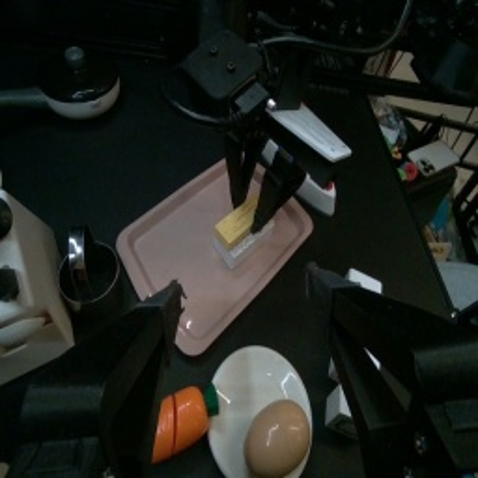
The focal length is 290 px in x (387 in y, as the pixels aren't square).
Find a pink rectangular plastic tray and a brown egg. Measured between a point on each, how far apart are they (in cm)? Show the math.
Pink rectangular plastic tray: at (168, 245), depth ≈ 39.9 cm
Brown egg: at (277, 435), depth ≈ 24.4 cm
Offset in the image plane ≈ 17.4 cm
Depth offset = 39.9 − 24.4 = 15.5 cm
Straight-line distance = √(offset in the image plane² + depth offset²) = √(17.4² + 15.5²) = 23.3 cm
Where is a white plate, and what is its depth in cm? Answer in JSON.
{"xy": [234, 402], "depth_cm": 30.2}
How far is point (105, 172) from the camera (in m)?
0.451
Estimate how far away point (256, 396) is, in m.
0.308
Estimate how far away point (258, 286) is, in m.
0.374
